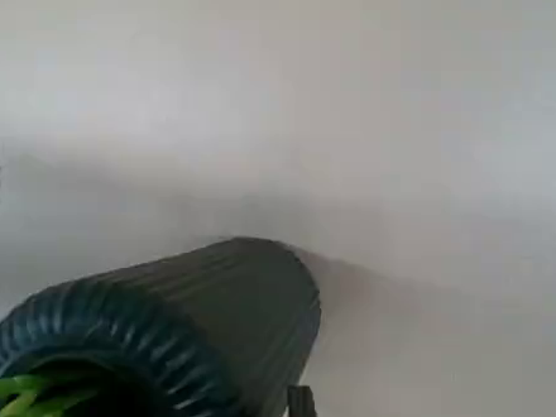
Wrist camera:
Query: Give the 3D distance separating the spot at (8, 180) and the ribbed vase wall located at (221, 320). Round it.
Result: ~29 cm.
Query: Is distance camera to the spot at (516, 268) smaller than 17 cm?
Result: Nope.
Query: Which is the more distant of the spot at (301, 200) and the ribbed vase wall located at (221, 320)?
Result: The spot at (301, 200).
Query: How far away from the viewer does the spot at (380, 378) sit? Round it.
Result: ~30 cm.
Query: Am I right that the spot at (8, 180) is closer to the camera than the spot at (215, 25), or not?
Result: Nope.
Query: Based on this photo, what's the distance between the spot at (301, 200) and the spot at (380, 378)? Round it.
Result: ~12 cm.
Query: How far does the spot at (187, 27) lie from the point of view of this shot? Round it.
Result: ~33 cm.
